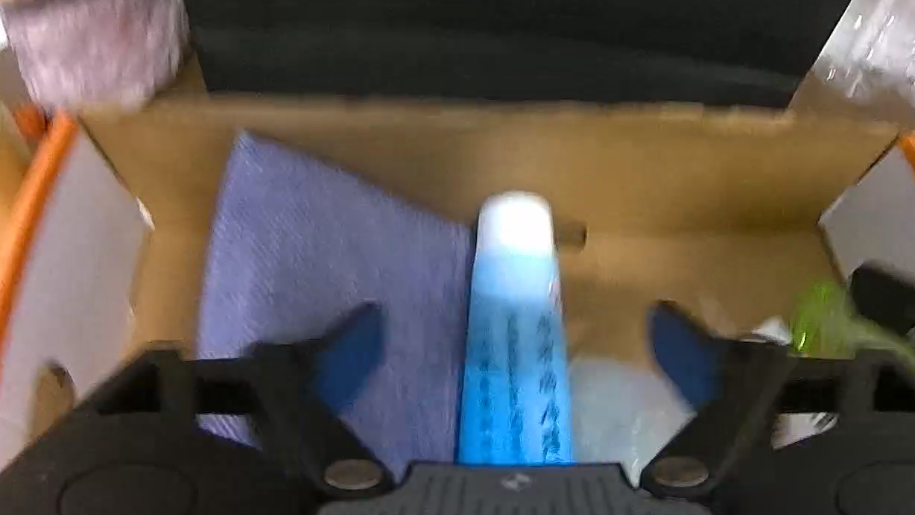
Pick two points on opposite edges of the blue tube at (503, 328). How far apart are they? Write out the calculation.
Real span ≈ 3.1 cm
Endpoints: (466, 330), (563, 327)
Span in the image = √((563 - 466)² + (330 - 327)²) = 97 px
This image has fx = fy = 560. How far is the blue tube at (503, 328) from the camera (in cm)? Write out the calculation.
Depth = focal length · real span / span in the image = 560 · 3.1 / 97 = 17.9 cm
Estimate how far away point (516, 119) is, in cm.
17.2
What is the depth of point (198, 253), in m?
0.191
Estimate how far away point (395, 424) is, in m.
0.145
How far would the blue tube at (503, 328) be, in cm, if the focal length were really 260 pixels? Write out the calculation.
Depth = focal length · real span / span in the image = 260 · 3.1 / 97 = 8.3 cm
